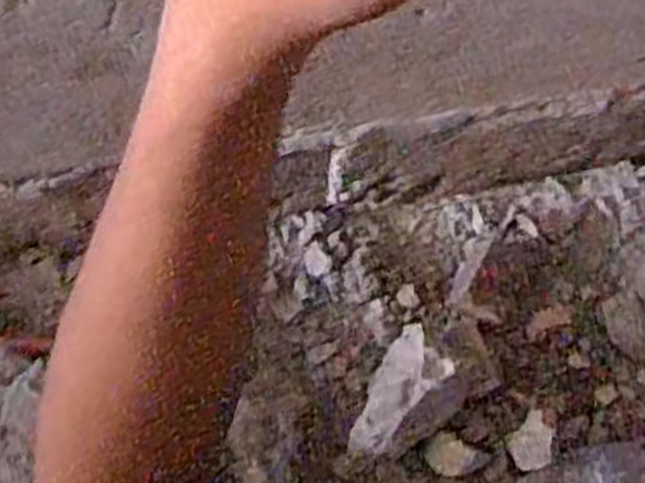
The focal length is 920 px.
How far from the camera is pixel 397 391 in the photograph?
2.333ft

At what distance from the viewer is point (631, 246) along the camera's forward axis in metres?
0.81

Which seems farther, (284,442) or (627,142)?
(627,142)

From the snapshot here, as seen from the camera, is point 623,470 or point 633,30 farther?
point 623,470

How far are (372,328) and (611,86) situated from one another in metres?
0.28

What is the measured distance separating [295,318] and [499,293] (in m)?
0.17

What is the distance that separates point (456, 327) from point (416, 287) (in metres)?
0.05

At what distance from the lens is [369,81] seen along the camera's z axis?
0.63 m

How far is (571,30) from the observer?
24.37 inches

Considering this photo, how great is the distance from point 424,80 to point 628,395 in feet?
1.06

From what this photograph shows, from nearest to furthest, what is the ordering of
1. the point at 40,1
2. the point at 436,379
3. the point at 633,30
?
the point at 40,1, the point at 633,30, the point at 436,379

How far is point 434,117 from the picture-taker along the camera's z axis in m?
0.69

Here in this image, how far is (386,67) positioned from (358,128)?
0.07 metres

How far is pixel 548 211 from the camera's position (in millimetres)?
819

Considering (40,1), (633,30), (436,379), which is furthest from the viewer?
(436,379)

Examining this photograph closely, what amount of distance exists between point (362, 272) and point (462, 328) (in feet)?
0.32

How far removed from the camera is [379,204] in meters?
0.81

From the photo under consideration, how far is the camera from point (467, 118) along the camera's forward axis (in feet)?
2.30

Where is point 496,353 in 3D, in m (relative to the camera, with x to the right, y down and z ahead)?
(0.144, 0.093, 0.761)

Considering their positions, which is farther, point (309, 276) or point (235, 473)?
point (309, 276)

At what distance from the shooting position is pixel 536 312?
0.78m

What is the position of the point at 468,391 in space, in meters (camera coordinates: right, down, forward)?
(0.119, 0.123, 0.749)

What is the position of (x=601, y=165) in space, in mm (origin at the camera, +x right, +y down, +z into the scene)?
(254, -69, 835)
